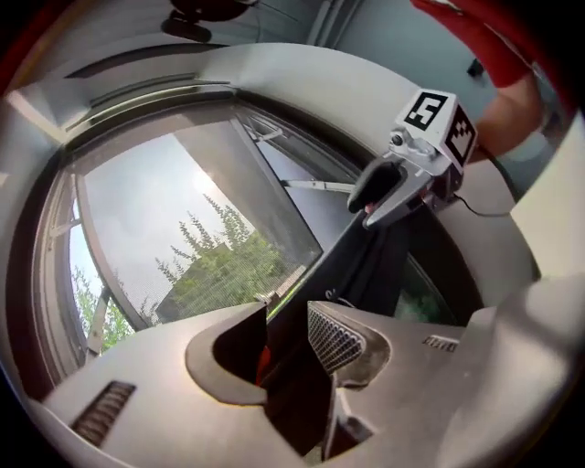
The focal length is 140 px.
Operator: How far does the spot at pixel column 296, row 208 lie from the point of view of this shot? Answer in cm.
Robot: 55.6
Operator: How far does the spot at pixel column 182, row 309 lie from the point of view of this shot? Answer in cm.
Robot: 30.2
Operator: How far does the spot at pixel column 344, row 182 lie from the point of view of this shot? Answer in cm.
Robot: 38.7
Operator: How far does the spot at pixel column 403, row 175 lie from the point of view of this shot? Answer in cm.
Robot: 13.5
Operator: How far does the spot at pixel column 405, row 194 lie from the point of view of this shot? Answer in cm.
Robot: 12.6
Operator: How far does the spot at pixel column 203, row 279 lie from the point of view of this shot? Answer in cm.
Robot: 35.7
